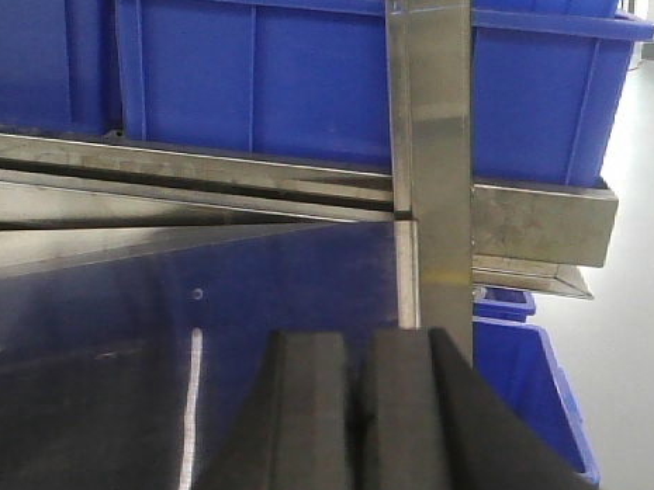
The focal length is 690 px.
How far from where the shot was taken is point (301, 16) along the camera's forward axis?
1.858ft

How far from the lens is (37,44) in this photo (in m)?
0.634

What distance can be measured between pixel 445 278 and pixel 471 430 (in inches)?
20.34

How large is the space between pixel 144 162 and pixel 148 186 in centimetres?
2.3

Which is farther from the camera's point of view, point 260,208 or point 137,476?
point 260,208

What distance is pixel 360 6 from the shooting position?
54.6 cm

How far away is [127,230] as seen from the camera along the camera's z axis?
0.624m

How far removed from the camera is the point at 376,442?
0.092 meters

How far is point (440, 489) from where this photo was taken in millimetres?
84

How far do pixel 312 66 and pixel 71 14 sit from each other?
22.0cm

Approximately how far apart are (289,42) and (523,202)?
0.807 feet

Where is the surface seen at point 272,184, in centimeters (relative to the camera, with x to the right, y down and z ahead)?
(-4.8, -5.3, 60.9)

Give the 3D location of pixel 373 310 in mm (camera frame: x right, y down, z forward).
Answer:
(31, 44, 471)

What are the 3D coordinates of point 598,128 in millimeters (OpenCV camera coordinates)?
(235, -101, 588)

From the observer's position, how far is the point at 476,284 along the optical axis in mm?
669

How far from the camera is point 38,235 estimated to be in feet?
2.073

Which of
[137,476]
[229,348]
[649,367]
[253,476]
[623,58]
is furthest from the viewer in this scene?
[649,367]

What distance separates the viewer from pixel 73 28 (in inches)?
24.35

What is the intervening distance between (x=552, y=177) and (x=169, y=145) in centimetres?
34.7

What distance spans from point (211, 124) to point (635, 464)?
3.721ft

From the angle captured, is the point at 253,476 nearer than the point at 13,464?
Yes

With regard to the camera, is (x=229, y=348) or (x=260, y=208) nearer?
(x=229, y=348)

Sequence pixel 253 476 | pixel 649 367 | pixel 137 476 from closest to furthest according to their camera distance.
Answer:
pixel 253 476 < pixel 137 476 < pixel 649 367
